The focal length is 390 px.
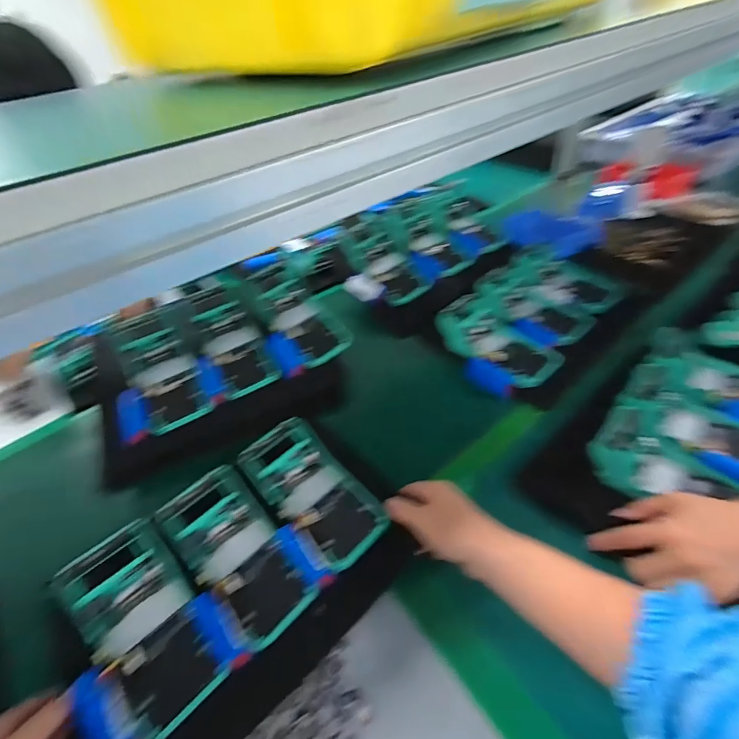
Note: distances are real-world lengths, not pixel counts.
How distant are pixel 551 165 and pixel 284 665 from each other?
1.274 meters

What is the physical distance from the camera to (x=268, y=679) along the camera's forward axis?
13.78 inches

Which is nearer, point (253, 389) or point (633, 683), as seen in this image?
point (633, 683)

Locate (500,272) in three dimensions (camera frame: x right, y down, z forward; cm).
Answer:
(22.7, -16.9, 68.2)

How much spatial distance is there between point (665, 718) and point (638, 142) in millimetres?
1266

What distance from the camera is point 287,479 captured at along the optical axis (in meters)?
0.454

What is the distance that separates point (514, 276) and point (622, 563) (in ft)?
1.500

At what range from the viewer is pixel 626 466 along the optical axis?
0.426 meters

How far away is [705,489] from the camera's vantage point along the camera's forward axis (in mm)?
431

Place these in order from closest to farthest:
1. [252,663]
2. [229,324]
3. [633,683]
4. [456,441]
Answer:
[633,683]
[252,663]
[456,441]
[229,324]

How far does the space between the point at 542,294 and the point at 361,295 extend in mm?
309

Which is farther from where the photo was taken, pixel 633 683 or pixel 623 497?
pixel 623 497

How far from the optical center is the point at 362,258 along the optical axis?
2.396 feet

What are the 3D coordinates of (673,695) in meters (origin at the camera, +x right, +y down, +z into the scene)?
(0.181, 0.194, 0.234)

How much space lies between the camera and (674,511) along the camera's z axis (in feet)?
1.263

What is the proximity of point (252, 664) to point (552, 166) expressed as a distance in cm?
129.1

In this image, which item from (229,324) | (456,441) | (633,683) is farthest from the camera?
(229,324)

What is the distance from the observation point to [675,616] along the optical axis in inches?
9.87

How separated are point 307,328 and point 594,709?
52.0 centimetres

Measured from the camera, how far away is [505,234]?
0.826 metres

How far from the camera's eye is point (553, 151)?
3.561 feet

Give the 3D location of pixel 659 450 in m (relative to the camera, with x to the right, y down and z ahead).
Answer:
(0.335, 0.093, 0.454)
